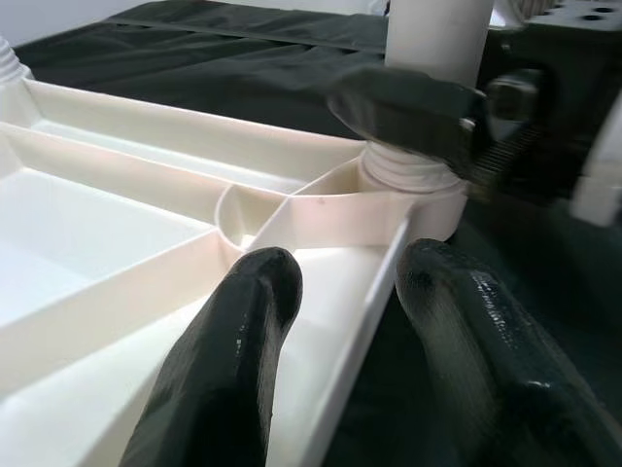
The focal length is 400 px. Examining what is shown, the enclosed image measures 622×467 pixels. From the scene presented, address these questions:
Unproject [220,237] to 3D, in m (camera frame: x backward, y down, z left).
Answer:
(-0.165, 0.002, 0.040)

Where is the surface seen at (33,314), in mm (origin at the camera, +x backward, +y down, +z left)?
(-137, 28, 98)

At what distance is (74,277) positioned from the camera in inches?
7.38

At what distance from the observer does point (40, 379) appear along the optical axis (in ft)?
0.478

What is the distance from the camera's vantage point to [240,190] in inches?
7.33

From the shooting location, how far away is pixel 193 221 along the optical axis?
21.0 centimetres

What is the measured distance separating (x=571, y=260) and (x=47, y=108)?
13.73 inches

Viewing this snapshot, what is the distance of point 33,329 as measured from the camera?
139 millimetres

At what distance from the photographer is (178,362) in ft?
0.204

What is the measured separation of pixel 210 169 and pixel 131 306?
0.369 ft

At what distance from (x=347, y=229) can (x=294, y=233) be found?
0.95 inches

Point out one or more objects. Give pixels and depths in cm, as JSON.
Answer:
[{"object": "corner socket", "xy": [413, 184], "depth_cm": 16.2}]

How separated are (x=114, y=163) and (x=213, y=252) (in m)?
0.099

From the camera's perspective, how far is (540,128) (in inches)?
4.53

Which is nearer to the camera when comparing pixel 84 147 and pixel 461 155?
pixel 461 155

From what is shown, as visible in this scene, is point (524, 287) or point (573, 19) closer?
point (573, 19)

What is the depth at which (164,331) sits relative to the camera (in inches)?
6.26

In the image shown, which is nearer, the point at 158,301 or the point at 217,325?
the point at 217,325
